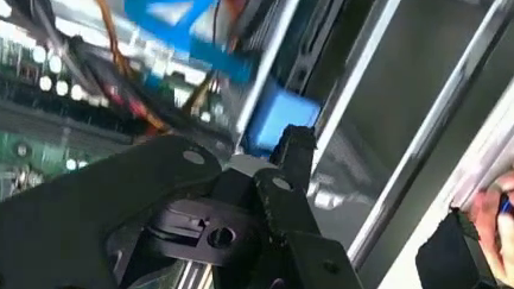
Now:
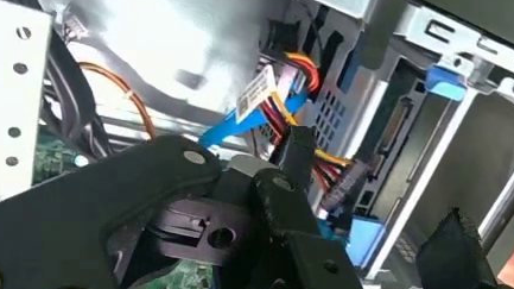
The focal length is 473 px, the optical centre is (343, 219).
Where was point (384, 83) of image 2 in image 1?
out of view
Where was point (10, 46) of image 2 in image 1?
out of view
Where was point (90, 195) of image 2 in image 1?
on the gripper
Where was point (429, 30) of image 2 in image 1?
out of view
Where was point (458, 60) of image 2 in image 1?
out of view
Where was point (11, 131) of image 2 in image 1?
out of view
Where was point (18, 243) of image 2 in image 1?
on the gripper
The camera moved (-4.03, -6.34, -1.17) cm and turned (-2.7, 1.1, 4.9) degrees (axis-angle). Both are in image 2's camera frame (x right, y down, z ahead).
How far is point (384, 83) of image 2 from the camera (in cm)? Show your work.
Same point in image 1: out of view, so can't triangulate
Depth by eye: about 19.4 cm
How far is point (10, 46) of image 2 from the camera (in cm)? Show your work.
Same point in image 1: out of view, so can't triangulate
Depth by eye: about 12.8 cm
